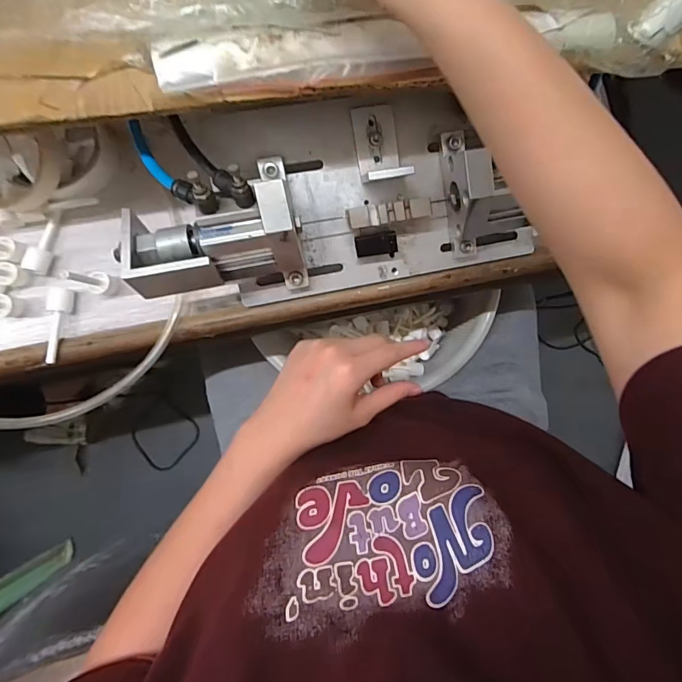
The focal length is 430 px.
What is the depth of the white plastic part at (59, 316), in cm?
37.6
